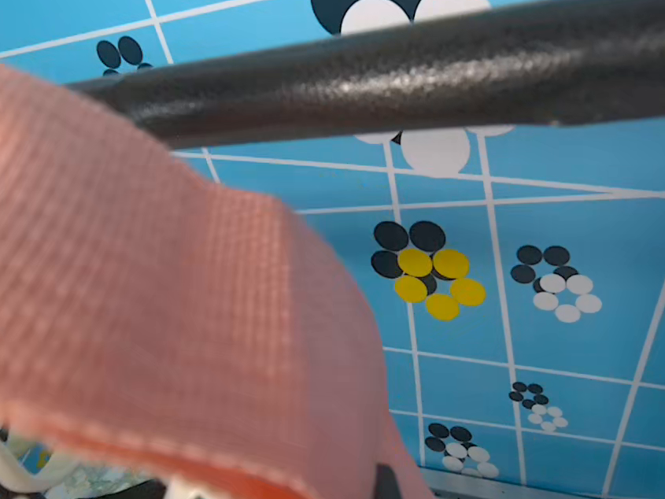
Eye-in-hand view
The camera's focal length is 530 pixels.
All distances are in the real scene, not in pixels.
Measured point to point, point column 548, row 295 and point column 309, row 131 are 42.6 centimeters apart.
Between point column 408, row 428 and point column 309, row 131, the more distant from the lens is point column 408, row 428.
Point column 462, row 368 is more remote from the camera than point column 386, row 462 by 46.0 centimeters.
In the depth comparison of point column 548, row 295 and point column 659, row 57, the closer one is point column 659, row 57.
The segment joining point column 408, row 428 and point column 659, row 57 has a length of 62.6 centimeters.
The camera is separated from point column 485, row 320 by 50.5 centimeters.
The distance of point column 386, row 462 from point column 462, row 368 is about 48.3 centimeters.
